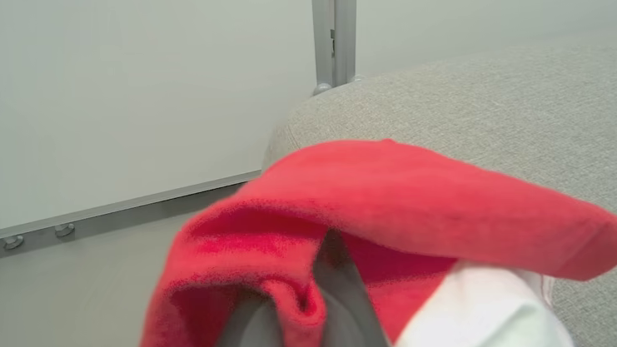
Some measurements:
Measured from the camera, pixel (39, 119) is 64.7 centimetres away.
Pixel (583, 84) lies at roughly 39.6 centimetres from the camera.
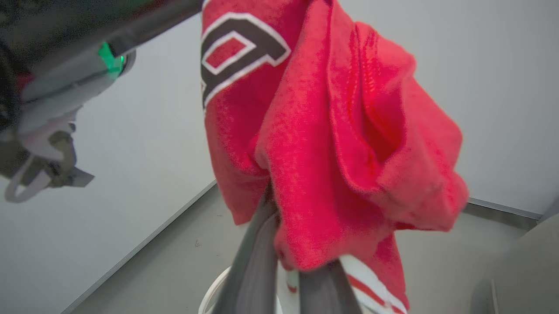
Measured from the camera, pixel (468, 239) is 55.9 centimetres away.
Pixel (436, 96) lies at roughly 49.5 centimetres from the camera.
